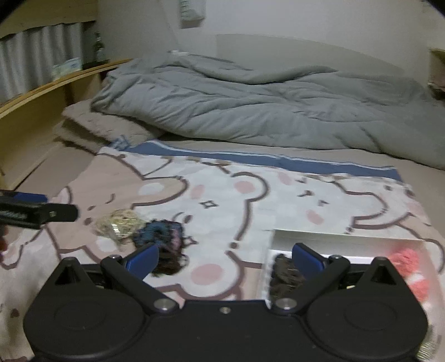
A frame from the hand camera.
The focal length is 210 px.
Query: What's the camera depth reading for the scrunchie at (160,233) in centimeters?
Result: 31.3 cm
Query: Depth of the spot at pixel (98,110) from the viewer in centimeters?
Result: 62.1 cm
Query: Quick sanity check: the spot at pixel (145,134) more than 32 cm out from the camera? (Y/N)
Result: Y
